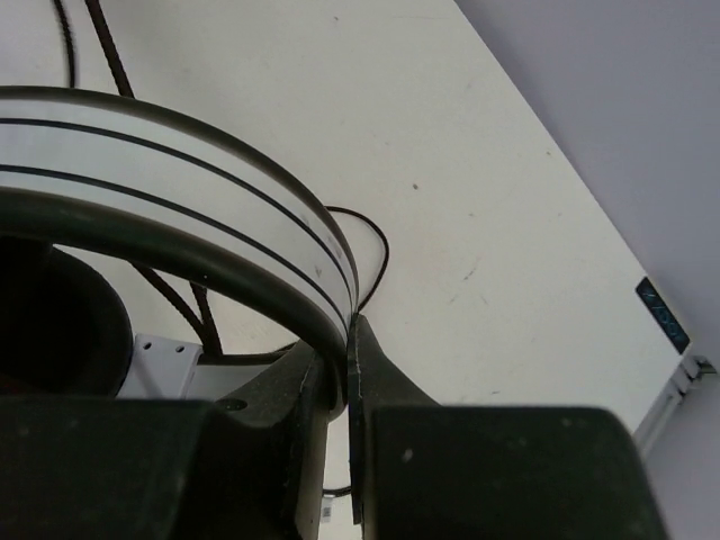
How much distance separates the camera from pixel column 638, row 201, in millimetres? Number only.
536
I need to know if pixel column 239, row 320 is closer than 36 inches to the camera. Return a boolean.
true
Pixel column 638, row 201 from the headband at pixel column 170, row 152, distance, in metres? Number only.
0.592
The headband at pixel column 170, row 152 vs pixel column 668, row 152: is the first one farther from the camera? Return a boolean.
false
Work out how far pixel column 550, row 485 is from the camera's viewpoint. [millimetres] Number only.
31
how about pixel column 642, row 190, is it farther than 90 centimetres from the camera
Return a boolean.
false
